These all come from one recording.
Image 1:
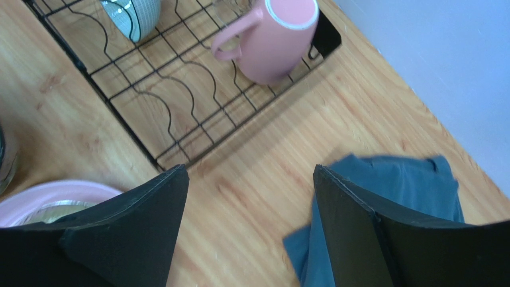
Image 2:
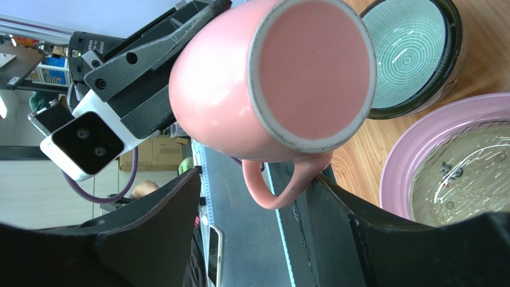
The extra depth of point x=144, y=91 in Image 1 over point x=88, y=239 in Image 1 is 27 cm.
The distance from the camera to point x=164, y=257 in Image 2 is 9 cm.
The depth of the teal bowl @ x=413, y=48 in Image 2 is 26 cm.
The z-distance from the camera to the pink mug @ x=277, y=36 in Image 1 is 27 cm.
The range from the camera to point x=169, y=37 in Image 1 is 36 cm.
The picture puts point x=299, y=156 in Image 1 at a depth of 36 cm.
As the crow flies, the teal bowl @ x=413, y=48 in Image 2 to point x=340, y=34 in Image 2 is 21 cm.
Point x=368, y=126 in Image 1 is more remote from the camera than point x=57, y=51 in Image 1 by 8 cm.
